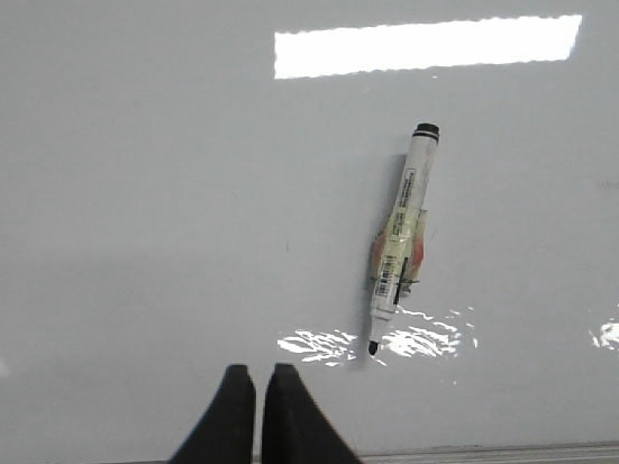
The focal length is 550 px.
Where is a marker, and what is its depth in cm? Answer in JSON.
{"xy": [398, 249], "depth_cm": 31.3}
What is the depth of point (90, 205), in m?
0.34
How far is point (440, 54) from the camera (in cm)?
35.1
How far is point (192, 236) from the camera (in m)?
0.34
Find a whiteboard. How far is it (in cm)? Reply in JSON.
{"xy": [138, 212], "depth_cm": 33.6}
